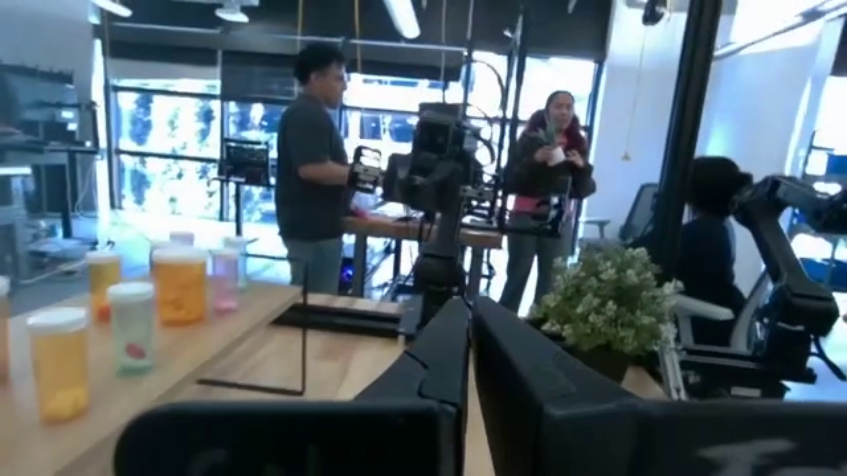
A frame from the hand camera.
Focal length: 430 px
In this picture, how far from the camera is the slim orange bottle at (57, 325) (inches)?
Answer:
Somewhere near 9 inches.
